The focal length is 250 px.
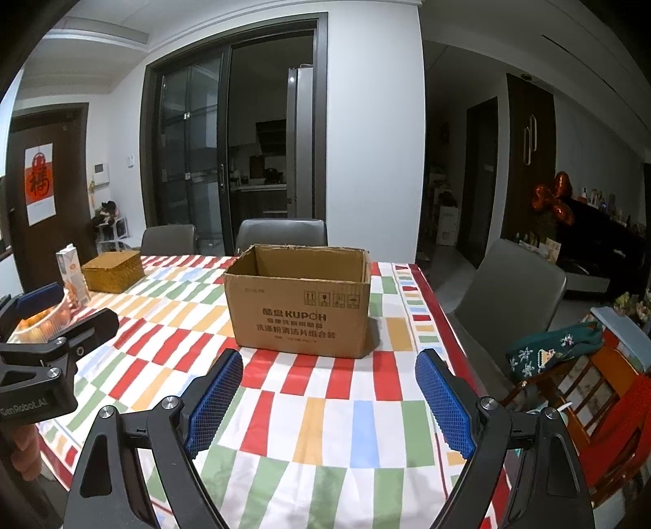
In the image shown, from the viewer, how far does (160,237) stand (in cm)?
94.1

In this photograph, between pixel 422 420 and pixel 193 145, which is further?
pixel 193 145

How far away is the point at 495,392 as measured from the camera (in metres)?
0.57

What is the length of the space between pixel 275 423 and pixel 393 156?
1451mm

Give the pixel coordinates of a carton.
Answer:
[72,272]

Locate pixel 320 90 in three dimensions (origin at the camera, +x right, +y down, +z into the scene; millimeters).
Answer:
(-55, -1134, 1185)

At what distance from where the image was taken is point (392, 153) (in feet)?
4.30

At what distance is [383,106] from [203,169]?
4.358 feet

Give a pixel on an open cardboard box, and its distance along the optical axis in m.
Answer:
(299, 303), 0.372 m

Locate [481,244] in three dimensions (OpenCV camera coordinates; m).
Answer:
(1.814, -0.430, 2.569)

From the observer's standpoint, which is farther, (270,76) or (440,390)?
(270,76)

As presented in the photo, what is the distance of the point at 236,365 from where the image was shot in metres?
0.11

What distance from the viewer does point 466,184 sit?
2884 millimetres

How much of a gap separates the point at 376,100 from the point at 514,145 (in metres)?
1.60

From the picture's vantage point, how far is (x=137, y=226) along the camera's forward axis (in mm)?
1704

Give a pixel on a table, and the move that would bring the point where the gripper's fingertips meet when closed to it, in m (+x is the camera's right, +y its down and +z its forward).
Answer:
(337, 423), offset (0.010, 0.155, 0.168)

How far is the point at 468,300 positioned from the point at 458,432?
2.933 ft

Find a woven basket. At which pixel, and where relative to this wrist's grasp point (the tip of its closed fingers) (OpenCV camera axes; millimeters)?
(114,270), offset (-671, -68, 439)

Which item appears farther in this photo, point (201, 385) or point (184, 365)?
point (184, 365)

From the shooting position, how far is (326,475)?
22.7 cm

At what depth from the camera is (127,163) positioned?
1454mm
